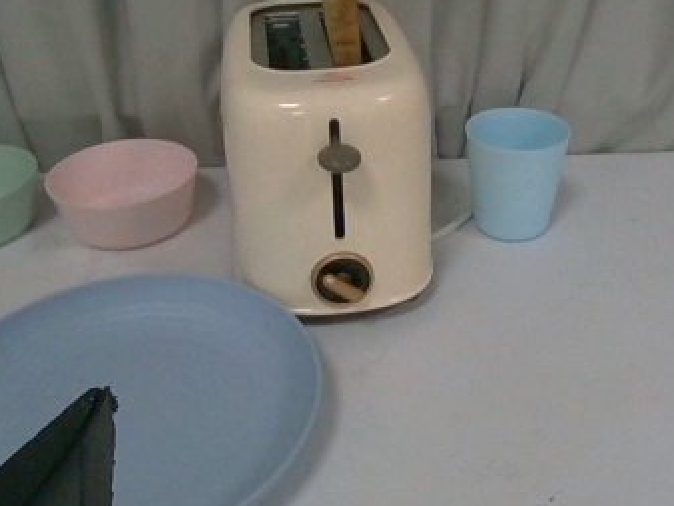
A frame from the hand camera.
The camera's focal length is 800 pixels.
Q1. how far to the blue plate located at (211, 368) from the fingertips
A) 40.9 centimeters
B) 29.1 centimeters
A1. A)

Q2. How far does the TCP still need to travel forward to reach the level of the cream toaster located at (327, 143)?
A) 18.0 centimeters
B) 34.8 centimeters
A2. B)

Q3. How far left or right of the fingertips is the cream toaster located at (327, 143)?
A3. Left: 1.9 centimeters

